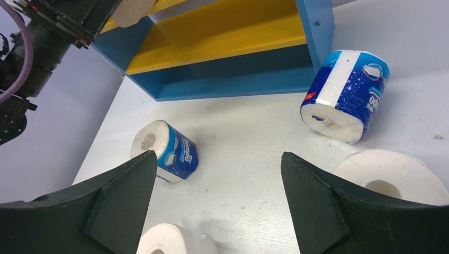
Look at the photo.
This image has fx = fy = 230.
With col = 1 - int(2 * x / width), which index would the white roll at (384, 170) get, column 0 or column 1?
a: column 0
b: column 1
a

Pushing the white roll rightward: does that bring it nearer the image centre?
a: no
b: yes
a

